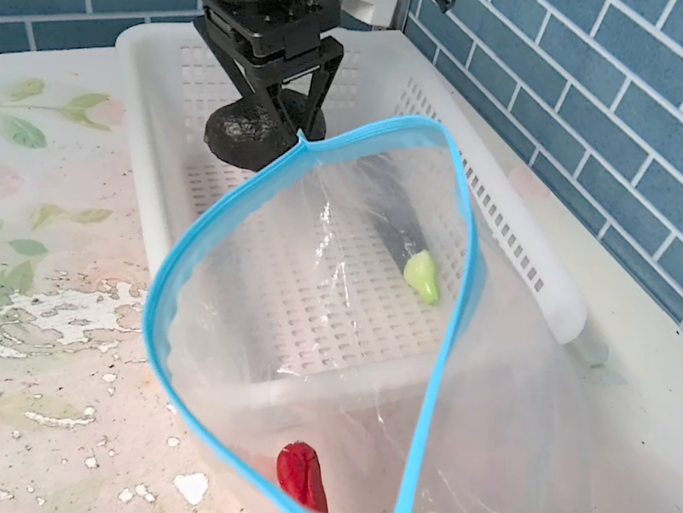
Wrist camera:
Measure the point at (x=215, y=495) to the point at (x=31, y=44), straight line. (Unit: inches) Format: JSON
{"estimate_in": 21.1}
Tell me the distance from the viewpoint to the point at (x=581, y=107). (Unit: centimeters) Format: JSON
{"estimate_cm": 61.5}
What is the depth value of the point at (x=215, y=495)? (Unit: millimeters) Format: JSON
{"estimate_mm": 348}
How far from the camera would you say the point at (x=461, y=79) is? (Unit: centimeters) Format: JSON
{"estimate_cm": 76.5}
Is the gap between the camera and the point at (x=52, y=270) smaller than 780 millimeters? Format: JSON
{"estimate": true}
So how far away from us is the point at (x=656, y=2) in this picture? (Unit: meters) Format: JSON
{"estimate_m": 0.525}
